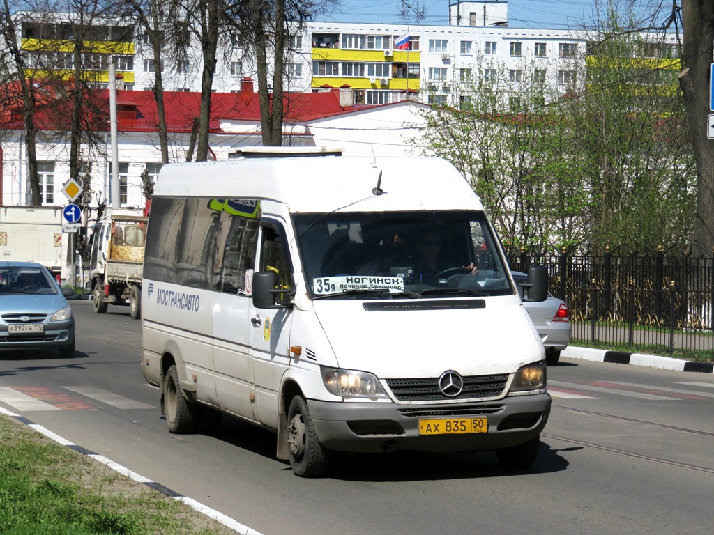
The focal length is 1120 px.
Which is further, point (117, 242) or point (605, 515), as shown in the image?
point (117, 242)

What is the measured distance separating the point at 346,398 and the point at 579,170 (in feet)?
101

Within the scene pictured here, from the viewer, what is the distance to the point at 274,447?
31.7ft

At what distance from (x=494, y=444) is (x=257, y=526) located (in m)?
1.95

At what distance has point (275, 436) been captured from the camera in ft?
33.9

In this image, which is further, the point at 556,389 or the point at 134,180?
the point at 134,180

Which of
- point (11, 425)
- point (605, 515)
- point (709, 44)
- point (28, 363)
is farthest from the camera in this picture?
point (709, 44)

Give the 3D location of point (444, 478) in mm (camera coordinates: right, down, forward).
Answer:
(627, 1517, 8008)

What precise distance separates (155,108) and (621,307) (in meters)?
58.9

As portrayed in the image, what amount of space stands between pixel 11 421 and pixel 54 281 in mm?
9900

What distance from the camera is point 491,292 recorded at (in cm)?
832

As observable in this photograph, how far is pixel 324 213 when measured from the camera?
8.51m

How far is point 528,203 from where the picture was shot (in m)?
36.8

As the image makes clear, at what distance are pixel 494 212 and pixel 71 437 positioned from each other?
26.4m

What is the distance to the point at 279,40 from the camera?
101 feet

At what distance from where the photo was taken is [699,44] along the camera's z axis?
23391mm

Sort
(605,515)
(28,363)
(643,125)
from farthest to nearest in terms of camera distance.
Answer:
(643,125) > (28,363) > (605,515)

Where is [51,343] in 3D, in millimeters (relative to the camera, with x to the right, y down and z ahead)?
(-5115, 1269, 18734)

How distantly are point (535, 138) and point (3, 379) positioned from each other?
23.8 metres

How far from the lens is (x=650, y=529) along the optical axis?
6.42 metres

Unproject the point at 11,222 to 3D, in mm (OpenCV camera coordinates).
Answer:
(-14002, -1823, 45281)

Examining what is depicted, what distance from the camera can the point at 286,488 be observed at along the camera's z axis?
304 inches
